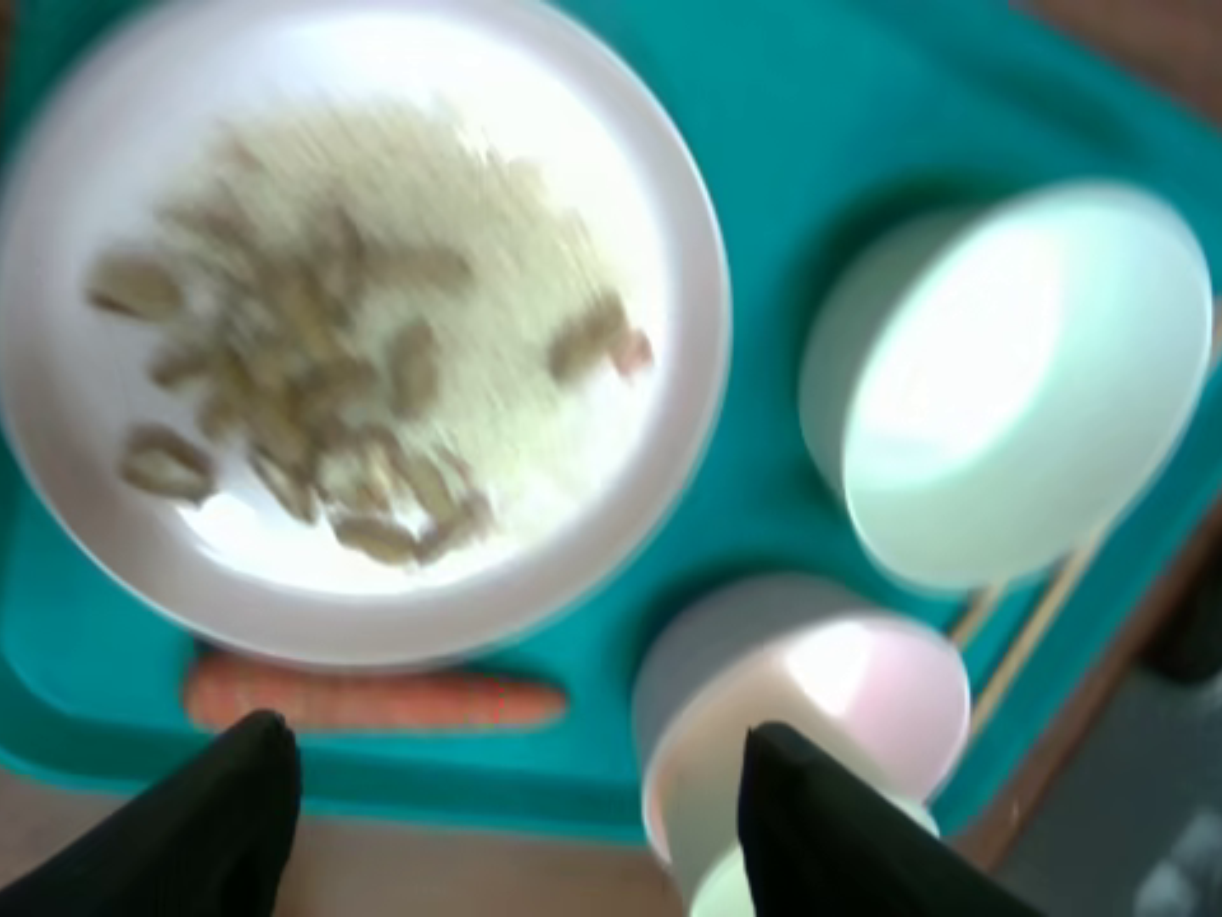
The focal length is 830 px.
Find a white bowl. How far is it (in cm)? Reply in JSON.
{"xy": [1009, 357], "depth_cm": 27.7}
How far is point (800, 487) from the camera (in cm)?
28.9
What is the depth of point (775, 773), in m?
0.08
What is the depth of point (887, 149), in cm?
24.2
